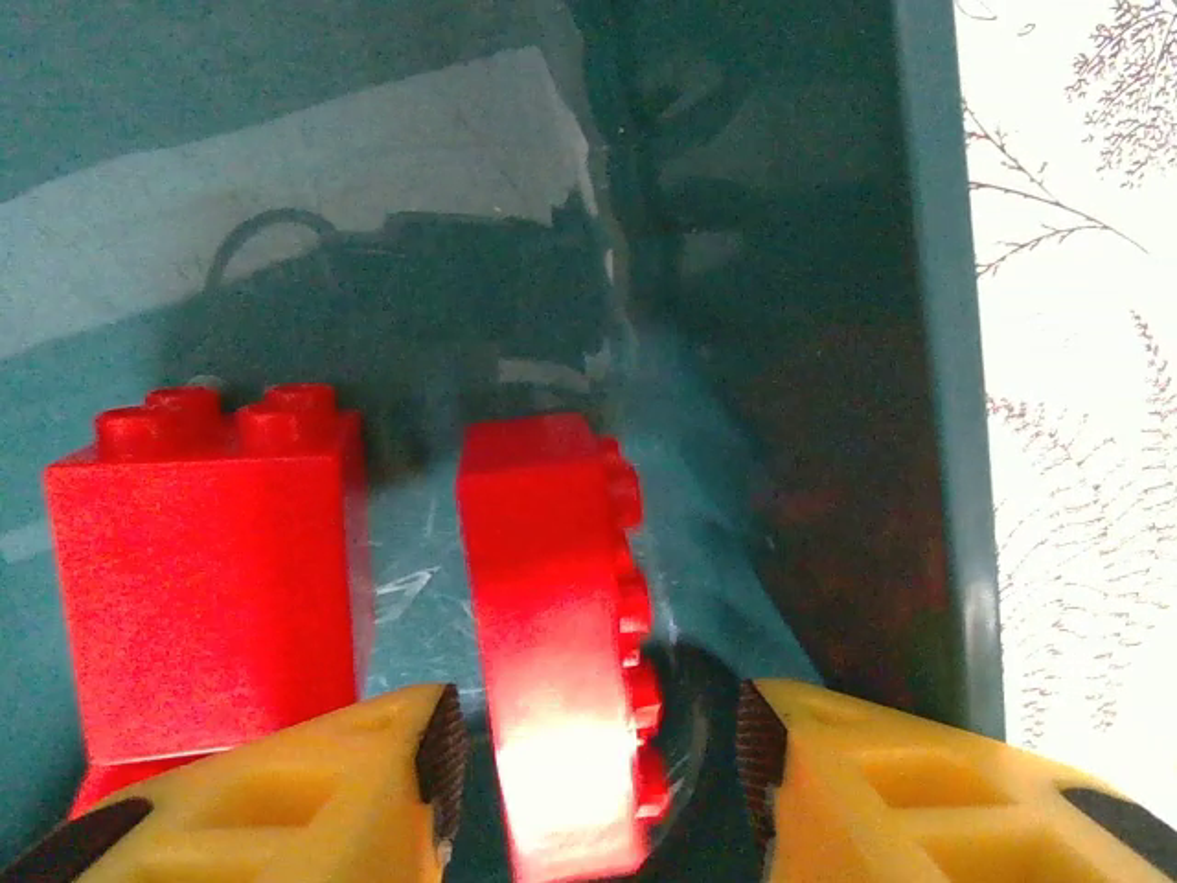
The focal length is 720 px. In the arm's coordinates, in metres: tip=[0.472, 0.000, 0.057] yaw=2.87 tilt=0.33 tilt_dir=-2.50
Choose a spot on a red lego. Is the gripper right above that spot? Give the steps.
Red lego: pixel (548, 501)
Going straight down, the gripper lands at: (601, 710)
Offset right in the image ≈ -0.006 m
Offset up in the image ≈ 0.028 m
Image right, in the arm's axes = (cos(yaw), sin(yaw)) = (cos(2.87), sin(2.87)) = (-0.963, 0.268)
Image up, in the arm's axes = (-sin(yaw), cos(yaw)) = (-0.268, -0.963)
Move = offset right × image right + offset up × image up = -0.006 × (-0.963, 0.268) + 0.028 × (-0.268, -0.963) = (-0.002, -0.029) m
New position = tip + move = (0.472, 0.000) + (-0.002, -0.029) = (0.470, -0.029) m
Distance to move = √((-0.002)² + (-0.029)²) = 0.029 m
Lined up (within 0.02 m)? 0.029 ≥ 0.02, so no
